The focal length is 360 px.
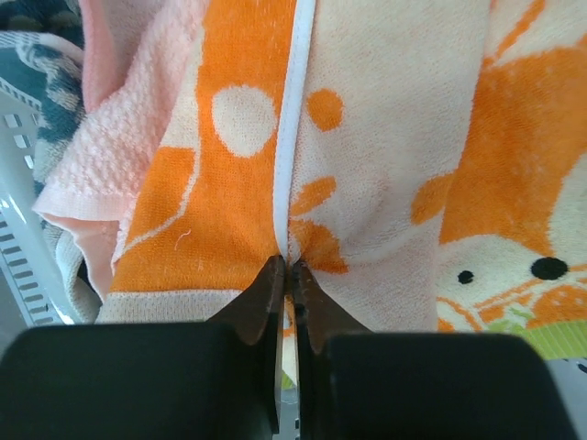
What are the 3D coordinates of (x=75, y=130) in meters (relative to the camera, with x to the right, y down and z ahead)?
(-0.094, -0.040, 0.151)

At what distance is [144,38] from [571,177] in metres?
0.183

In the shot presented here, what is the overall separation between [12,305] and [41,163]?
0.220 m

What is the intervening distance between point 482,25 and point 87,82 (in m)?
0.147

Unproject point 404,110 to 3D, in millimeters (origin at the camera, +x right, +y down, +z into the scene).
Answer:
(40, -41, 130)

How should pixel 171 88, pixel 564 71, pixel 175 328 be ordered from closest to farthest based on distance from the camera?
pixel 175 328
pixel 564 71
pixel 171 88

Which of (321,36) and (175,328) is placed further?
(321,36)

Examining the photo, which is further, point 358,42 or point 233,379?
point 358,42

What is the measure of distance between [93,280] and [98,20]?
0.108 m

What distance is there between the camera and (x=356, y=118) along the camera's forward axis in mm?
132

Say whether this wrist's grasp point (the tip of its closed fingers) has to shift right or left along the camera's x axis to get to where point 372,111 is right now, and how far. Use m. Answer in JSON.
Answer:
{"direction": "right", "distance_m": 0.030}

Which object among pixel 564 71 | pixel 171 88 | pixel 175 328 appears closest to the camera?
pixel 175 328

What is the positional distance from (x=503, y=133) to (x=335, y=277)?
0.291 ft

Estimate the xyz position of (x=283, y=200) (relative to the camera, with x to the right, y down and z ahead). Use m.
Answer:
(-0.004, -0.009, 0.138)

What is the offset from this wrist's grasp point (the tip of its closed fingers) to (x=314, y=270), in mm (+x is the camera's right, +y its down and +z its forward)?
(10, 1, 2)

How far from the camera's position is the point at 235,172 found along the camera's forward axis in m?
0.145

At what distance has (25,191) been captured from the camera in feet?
0.864

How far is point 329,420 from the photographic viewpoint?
0.032 metres

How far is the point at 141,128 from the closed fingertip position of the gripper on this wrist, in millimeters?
89

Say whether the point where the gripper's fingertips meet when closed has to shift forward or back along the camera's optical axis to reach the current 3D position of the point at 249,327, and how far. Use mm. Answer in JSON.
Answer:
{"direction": "back", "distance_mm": 72}

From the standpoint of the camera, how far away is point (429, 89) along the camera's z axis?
12.7cm

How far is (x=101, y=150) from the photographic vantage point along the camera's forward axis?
0.150m

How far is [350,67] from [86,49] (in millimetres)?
99

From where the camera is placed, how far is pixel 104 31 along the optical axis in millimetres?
135

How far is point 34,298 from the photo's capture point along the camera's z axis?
29.8 centimetres

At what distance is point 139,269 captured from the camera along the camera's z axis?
0.144 m

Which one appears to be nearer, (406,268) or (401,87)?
(401,87)
